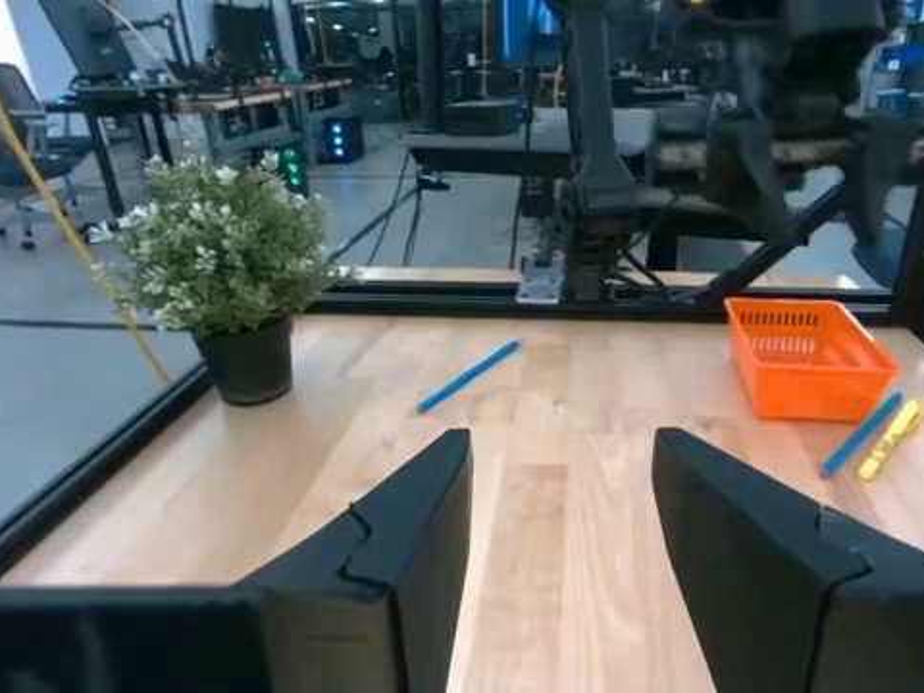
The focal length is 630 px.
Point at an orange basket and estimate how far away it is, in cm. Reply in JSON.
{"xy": [817, 368], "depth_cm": 49.6}
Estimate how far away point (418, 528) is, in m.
0.069
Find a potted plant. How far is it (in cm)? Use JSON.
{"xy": [226, 270], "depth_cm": 47.3}
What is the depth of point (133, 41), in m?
3.669
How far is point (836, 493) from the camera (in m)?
0.442
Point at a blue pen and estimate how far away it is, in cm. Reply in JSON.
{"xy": [499, 355], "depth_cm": 64.7}
